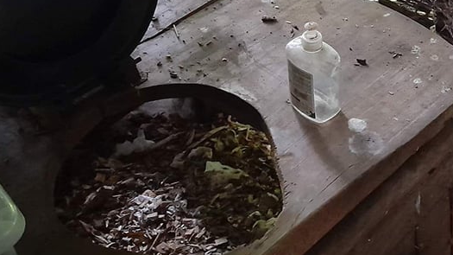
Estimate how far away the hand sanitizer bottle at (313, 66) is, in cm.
91.4
